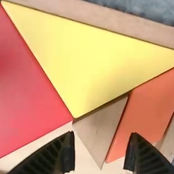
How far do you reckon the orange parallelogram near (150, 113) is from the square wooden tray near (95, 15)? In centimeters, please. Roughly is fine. 6
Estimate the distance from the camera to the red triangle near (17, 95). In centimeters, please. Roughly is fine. 14
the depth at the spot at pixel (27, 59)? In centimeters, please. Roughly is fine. 13
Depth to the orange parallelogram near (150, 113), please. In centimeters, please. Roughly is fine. 14
